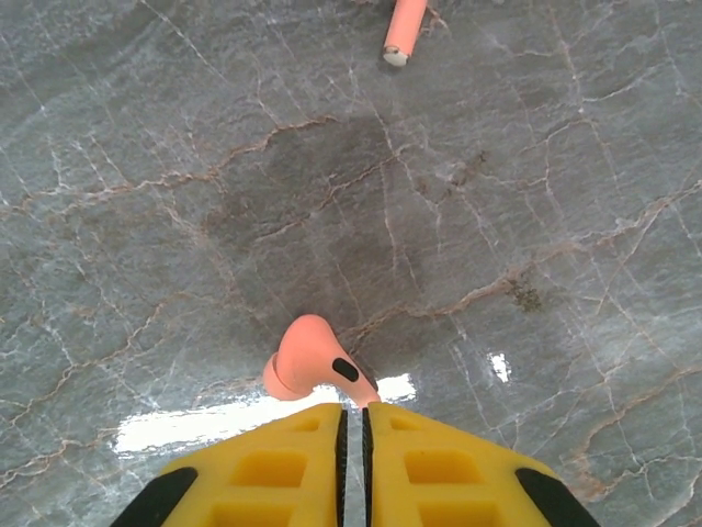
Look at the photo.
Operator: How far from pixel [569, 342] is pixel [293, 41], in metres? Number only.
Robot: 0.103
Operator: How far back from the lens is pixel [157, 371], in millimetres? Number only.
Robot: 110
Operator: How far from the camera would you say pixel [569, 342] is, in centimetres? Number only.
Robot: 11.5
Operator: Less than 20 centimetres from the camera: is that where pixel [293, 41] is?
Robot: yes
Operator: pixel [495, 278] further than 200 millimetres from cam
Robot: no
